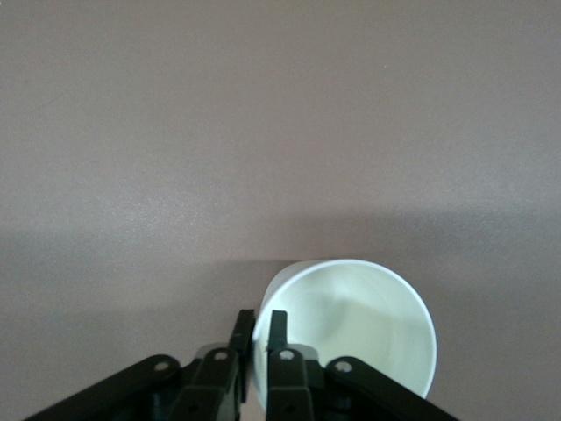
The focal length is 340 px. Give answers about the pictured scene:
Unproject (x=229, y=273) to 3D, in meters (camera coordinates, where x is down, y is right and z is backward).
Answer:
(0.038, -0.035, -0.221)

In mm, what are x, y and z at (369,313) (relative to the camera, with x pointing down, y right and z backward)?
(57, 49, -194)

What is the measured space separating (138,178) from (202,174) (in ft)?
0.14

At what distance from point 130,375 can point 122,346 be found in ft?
0.43

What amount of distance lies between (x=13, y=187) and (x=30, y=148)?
0.03m

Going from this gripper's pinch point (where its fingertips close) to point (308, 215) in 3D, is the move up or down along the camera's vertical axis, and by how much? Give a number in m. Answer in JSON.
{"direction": "up", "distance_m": 0.062}

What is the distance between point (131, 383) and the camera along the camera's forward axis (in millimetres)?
102

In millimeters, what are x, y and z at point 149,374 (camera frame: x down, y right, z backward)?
(51, -42, -106)

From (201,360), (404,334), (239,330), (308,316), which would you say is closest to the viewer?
(201,360)

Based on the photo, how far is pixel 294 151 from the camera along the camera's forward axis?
224mm

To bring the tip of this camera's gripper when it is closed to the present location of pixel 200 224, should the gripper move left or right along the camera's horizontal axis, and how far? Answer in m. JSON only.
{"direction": "left", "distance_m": 0.044}

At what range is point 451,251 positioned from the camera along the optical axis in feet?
0.73

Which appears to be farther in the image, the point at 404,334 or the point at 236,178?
the point at 236,178

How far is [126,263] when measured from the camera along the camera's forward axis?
22.1cm

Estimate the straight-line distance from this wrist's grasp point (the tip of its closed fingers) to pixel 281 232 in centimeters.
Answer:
7.7

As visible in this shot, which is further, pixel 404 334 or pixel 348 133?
pixel 348 133

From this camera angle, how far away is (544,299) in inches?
8.78

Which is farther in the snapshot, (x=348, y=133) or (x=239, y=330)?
(x=348, y=133)

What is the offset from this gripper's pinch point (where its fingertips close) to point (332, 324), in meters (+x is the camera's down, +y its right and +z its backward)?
(0.006, 0.041, -0.046)

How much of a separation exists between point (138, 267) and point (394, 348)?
0.16m

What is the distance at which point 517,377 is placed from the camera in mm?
221

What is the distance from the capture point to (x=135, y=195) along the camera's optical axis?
0.728 feet

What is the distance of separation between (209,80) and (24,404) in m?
0.24

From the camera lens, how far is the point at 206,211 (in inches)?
8.74

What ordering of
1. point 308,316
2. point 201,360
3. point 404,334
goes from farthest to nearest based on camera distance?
point 308,316 > point 404,334 > point 201,360

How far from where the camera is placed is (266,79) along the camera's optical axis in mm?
225

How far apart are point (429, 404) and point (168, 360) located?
0.268 ft
